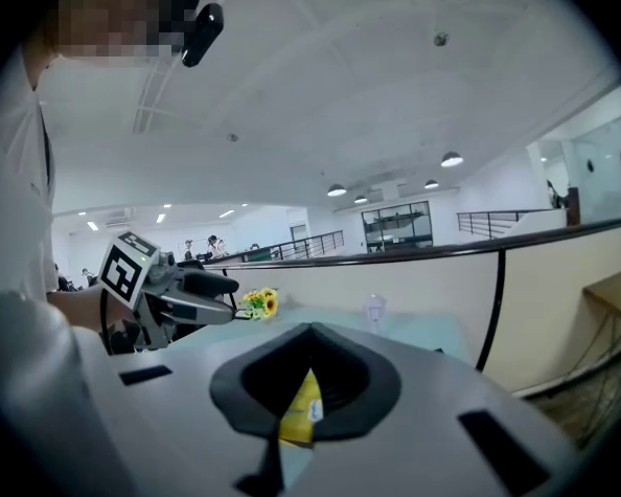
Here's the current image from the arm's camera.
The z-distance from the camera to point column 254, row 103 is 2.03 metres.
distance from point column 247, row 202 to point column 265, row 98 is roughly 2.31 metres
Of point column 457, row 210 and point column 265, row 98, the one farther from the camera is point column 457, row 210.
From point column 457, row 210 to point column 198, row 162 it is 9.13 metres.
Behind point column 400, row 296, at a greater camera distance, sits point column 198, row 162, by 1.83 metres.
